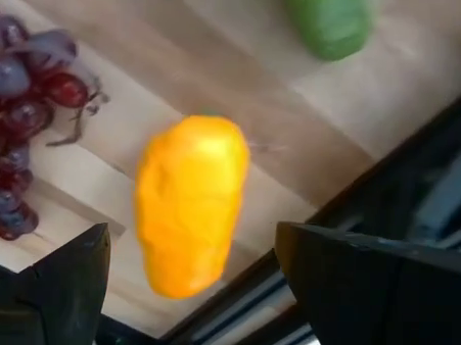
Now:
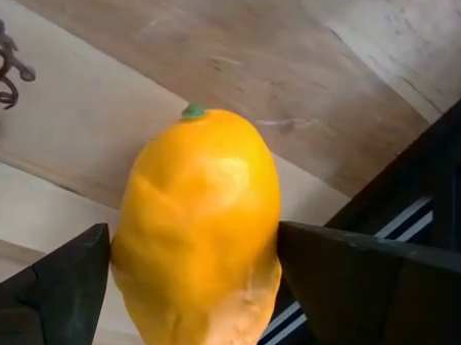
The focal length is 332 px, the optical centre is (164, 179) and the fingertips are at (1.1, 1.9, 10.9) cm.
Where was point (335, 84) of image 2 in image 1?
[299, 124]
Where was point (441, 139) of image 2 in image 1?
[382, 171]
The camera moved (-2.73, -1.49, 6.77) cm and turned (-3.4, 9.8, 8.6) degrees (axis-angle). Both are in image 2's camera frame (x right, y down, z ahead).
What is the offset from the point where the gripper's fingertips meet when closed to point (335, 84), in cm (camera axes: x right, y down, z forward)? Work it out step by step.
In image 1: (299, 124)
Lens distortion: small
Corrected for the turn = (299, 124) rotated by (3.4, -9.8, -8.6) degrees = (227, 92)
Parallax in x = 227 − 335 = -108 px
Pixels from centre = 227 − 164 = 63 px
Depth = (focal length × move right − pixels from centre × move ahead) / parallax = (332 × (-2.73) − 63 × 6.77) / (-108) = (-906.36 − 426.51) / (-108) = -1332.87 / (-108) = 12.3 cm
Right of the camera = (x − centre x) × depth / focal length = (335 − 164) × 12.3 / 332 = 6.3 cm
Down from the camera = (y − centre y) × depth / focal length = (84 − 179) × 12.3 / 332 = -3.5 cm
From the fingertips = (right, down, depth) − fingertips = (6.3, -3.5, 12.3) − (1.1, 1.9, 10.9) = (5.2, -5.4, 1.4) cm
Would the fingertips close on that exact spot? no
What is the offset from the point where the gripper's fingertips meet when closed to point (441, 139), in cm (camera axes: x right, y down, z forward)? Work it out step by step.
In image 1: (382, 171)
Lens distortion: small
Corrected for the turn = (382, 171) rotated by (3.4, -9.8, -8.6) degrees = (305, 127)
Parallax in x = 305 − 441 = -136 px
Pixels from centre = 305 − 164 = 141 px
Depth = (focal length × move right − pixels from centre × move ahead) / parallax = (332 × (-2.73) − 141 × 6.77) / (-136) = (-906.36 − 954.57) / (-136) = -1860.93 / (-136) = 13.7 cm
Right of the camera ≈ 11.6 cm
Down from the camera ≈ -1.7 cm
From the fingertips = (right, down, depth) − fingertips = (11.6, -1.7, 13.7) − (1.1, 1.9, 10.9) = (10.5, -3.6, 2.8) cm
Would the fingertips close on that exact spot? no
